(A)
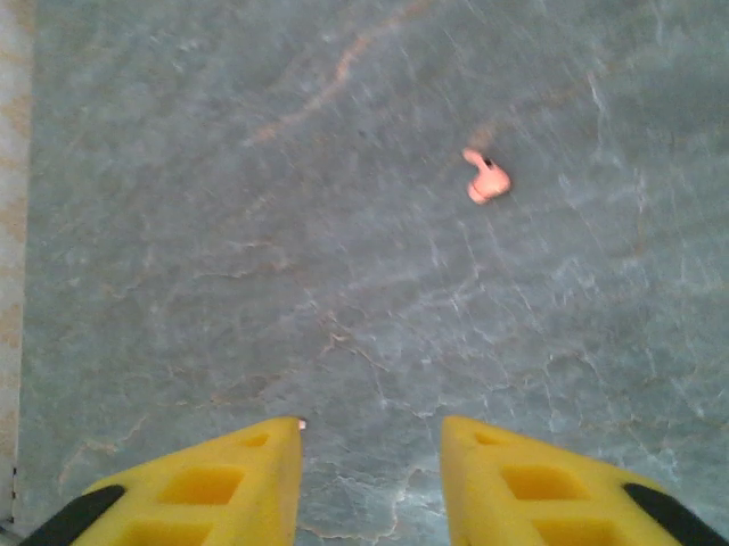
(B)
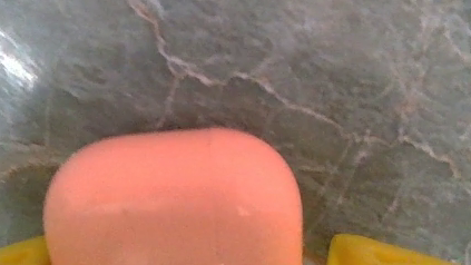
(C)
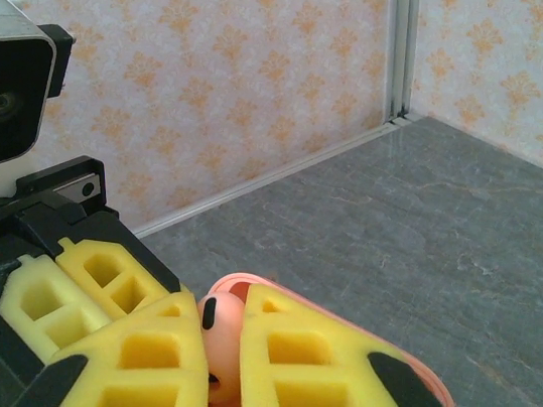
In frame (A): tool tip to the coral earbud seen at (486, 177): 175 mm.
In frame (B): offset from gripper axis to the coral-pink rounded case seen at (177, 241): Left: 4 mm; up: 19 mm.
